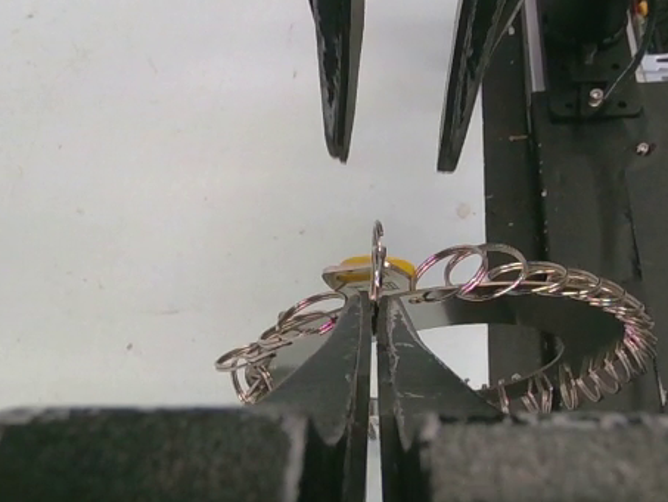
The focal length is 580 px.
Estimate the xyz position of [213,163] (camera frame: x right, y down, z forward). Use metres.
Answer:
(-0.098, -0.072, 0.481)

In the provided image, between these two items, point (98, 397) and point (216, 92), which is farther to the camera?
point (216, 92)

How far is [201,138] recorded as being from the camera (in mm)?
496

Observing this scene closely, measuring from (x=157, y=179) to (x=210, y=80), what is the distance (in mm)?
110

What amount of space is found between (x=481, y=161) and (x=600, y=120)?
9.9 cm

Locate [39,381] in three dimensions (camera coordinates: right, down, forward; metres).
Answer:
(-0.203, 0.090, 0.415)

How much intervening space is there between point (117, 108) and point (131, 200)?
108 millimetres

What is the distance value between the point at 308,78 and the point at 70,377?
0.990 ft

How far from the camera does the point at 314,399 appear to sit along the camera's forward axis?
0.276 ft

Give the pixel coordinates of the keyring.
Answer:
[568,294]

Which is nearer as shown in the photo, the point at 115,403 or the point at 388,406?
the point at 388,406

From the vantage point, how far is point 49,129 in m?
0.535

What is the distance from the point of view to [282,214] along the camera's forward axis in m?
0.443

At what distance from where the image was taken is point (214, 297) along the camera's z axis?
1.380 feet

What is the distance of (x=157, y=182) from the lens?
48.2 centimetres

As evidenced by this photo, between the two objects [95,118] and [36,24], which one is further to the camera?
[36,24]

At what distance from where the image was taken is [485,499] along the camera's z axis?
3.1 cm

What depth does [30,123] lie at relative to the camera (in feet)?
1.779
